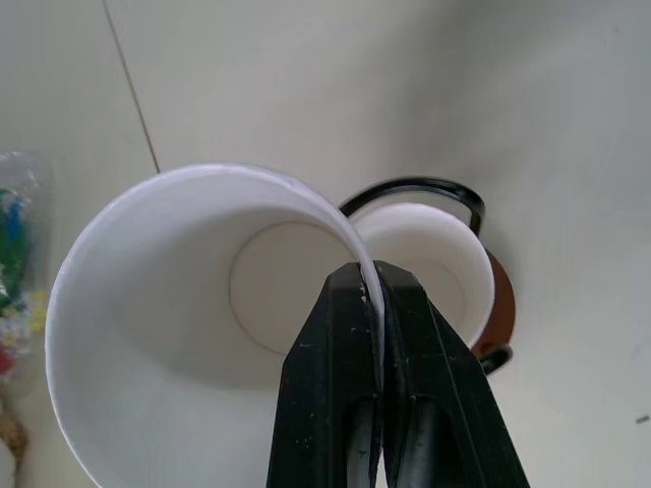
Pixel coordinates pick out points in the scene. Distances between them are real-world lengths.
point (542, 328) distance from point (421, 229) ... 10.6 centimetres
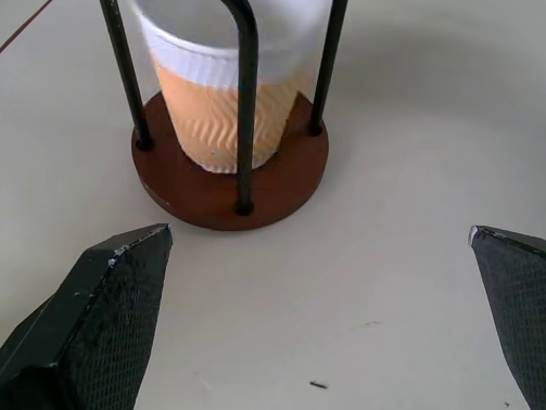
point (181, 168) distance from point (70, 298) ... 15.0 centimetres
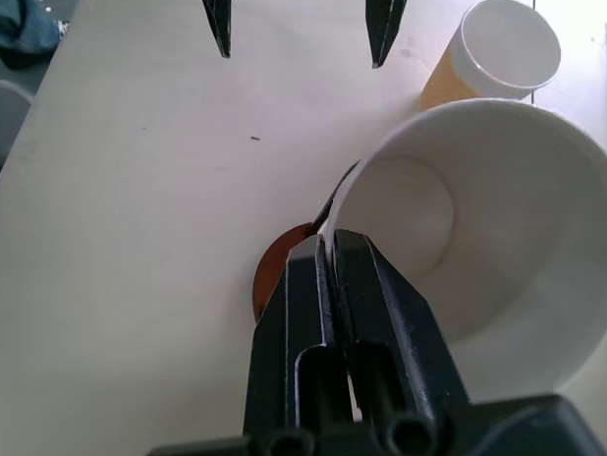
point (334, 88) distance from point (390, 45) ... 13.4 centimetres
